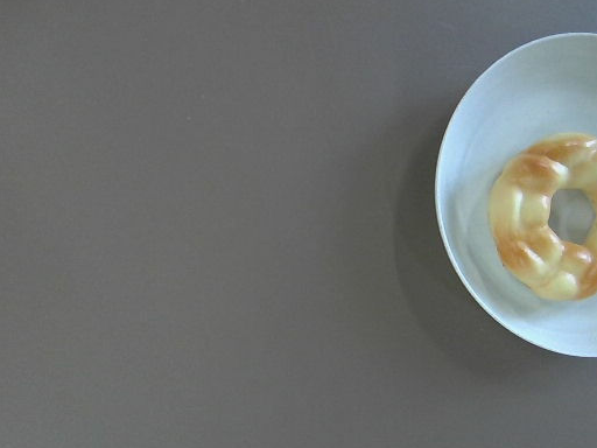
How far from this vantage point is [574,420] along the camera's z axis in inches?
13.46

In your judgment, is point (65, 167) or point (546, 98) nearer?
point (65, 167)

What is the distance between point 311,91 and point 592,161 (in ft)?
0.581

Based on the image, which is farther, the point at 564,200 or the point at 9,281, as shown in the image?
the point at 564,200

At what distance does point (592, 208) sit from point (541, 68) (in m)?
0.096

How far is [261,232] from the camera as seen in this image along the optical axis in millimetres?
331

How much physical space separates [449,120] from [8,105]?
0.268 meters

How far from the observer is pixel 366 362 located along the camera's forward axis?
33.2cm

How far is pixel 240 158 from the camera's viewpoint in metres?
0.332

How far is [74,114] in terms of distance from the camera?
0.324 metres

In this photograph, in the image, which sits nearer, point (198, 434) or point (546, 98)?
point (198, 434)

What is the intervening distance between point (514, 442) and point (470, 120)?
0.204m

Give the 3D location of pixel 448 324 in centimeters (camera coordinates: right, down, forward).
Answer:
(9.4, 6.3, 33.8)

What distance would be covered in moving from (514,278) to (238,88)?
208 mm

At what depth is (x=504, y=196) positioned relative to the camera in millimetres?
321

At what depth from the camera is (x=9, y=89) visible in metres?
0.322

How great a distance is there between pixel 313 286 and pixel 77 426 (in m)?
0.156

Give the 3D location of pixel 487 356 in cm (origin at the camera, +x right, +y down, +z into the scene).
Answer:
(12.0, 8.4, 34.0)

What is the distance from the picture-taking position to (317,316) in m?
0.331

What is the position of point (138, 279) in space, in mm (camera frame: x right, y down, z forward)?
(-94, 33, 322)

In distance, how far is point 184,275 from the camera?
1.065 ft
